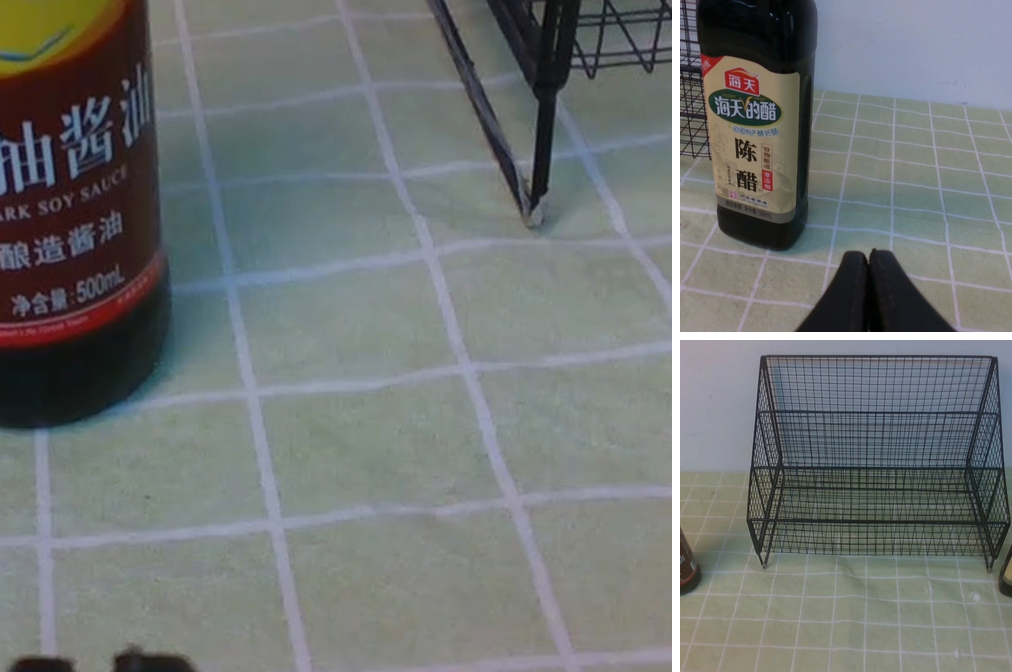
camera-to-slim bottle @ column 9, row 107 distance: 11 in.
sensor-to-pixel column 233, row 84 distance: 18 in.
depth of pixel column 321, row 131: 17 in.
